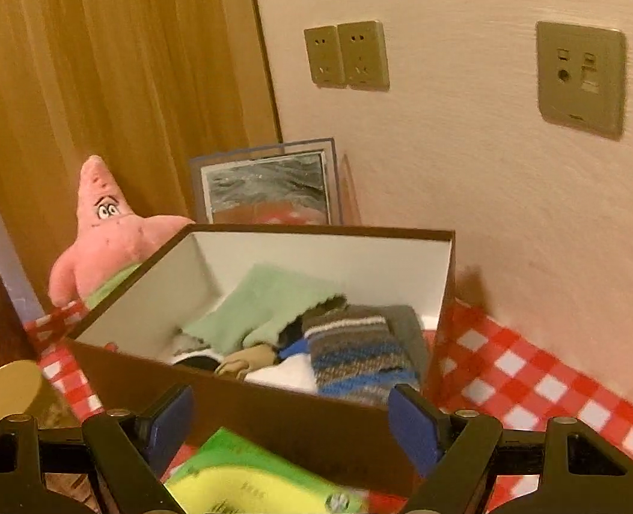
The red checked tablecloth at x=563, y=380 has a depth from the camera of 40.2 cm.
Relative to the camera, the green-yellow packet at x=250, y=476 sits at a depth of 27.7 cm.
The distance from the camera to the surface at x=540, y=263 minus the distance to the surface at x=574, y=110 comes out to 9.9 cm.
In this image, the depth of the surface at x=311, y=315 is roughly 49.5 cm.
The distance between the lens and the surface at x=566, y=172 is 36.0 cm.
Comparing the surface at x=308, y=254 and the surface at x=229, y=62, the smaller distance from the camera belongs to the surface at x=308, y=254.
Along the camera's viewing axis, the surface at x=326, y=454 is 32.0 cm out.
